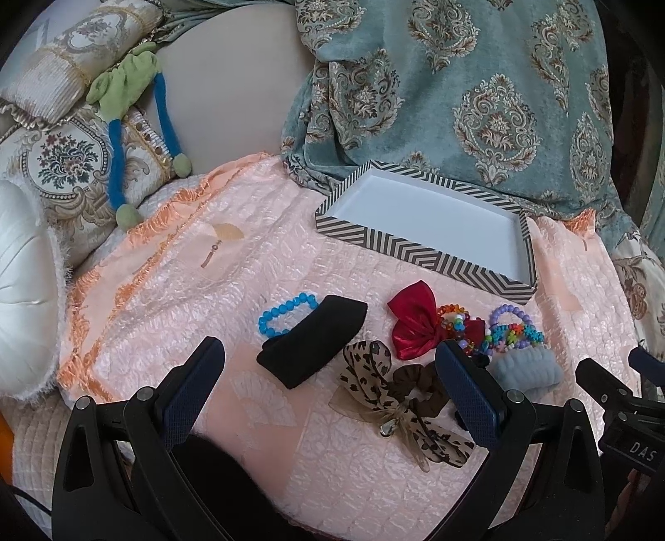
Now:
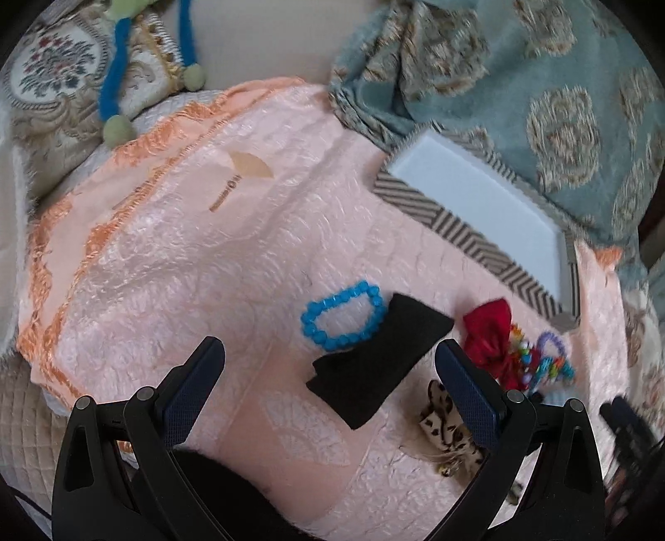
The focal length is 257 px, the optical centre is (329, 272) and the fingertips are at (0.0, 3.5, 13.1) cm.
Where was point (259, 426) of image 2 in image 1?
[230, 398]
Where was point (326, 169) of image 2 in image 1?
[278, 223]
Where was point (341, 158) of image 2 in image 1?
[291, 212]
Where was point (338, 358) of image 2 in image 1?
[275, 340]
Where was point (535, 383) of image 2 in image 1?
[484, 350]
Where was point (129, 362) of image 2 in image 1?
[147, 365]
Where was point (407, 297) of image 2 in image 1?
[335, 296]
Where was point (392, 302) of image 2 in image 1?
[322, 302]
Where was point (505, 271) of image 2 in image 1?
[438, 263]
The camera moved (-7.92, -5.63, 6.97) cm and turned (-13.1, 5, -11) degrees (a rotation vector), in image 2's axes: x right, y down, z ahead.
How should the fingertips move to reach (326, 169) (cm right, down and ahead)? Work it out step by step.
Match in image 1: (278, 223)
Lens distortion: small
Without the rotation = (278, 223) rotated by (13.1, -5, 11) degrees = (267, 144)
Parallax in x = 267 − 326 = -59 px
Pixels from centre = 267 − 329 = -62 px
Depth = (focal length × move right − pixels from centre × move ahead) ÷ parallax = (257 × (-7.92) − (-62) × 6.97) ÷ (-59) = (-2035.44 − (-432.14)) ÷ (-59) = -1603.3 ÷ (-59) = 27.2 cm
Right of the camera ≈ -0.4 cm
Down from the camera ≈ -11.6 cm
From the fingertips = (right, down, depth) − fingertips = (-0.4, -11.6, 27.2) − (0.0, 3.5, 13.1) = (-0.4, -15.1, 14.1) cm
Between the fingers? no
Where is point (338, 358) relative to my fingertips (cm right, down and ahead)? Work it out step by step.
Match in image 1: (275, 340)
Lens distortion: small
Without the rotation = (275, 340) rotated by (13.1, -5, 11) degrees = (247, 267)
Parallax in x = 247 − 338 = -91 px
Pixels from centre = 247 − 329 = -82 px
Depth = (focal length × move right − pixels from centre × move ahead) ÷ parallax = (257 × (-7.92) − (-82) × 6.97) ÷ (-91) = (-2035.44 − (-571.54)) ÷ (-91) = -1463.9 ÷ (-91) = 16.1 cm
Right of the camera ≈ 0.6 cm
Down from the camera ≈ 5.6 cm
From the fingertips = (right, down, depth) − fingertips = (0.6, 5.6, 16.1) − (0.0, 3.5, 13.1) = (0.6, 2.1, 3.0) cm
Between the fingers? no
